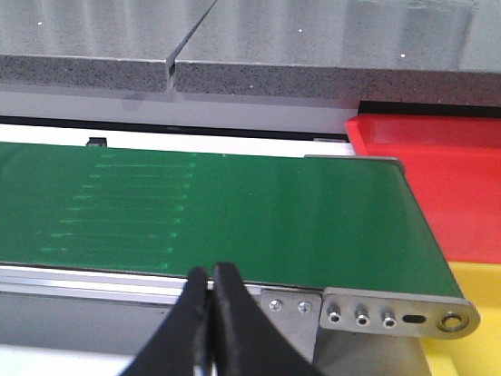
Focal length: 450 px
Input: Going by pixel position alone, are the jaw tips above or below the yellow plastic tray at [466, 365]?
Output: above
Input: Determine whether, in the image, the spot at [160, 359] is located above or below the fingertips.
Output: below
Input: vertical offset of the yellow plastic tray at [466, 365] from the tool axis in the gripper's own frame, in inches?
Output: 5.6 inches down
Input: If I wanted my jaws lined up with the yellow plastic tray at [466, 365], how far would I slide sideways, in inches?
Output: 6.3 inches to the right
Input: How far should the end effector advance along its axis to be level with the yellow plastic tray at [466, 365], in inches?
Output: 5.1 inches
